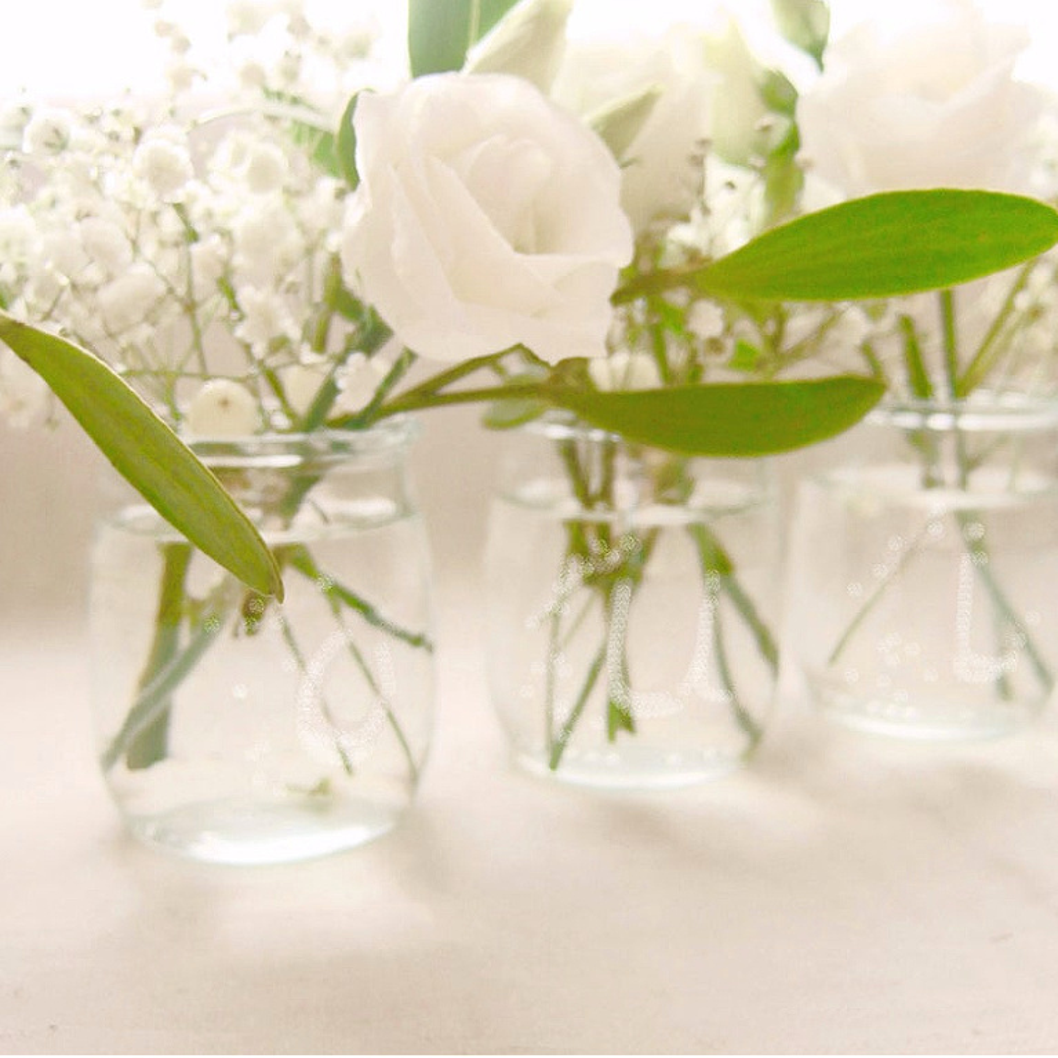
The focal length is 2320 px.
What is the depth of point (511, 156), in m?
0.435
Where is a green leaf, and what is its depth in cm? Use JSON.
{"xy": [722, 411], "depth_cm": 47.6}
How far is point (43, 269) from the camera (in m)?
0.468
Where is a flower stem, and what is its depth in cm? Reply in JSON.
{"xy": [162, 654], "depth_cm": 50.3}
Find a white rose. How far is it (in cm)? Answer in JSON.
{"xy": [483, 220], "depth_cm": 42.6}
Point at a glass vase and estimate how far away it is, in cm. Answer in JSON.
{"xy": [260, 665], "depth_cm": 50.1}
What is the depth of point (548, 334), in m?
0.432
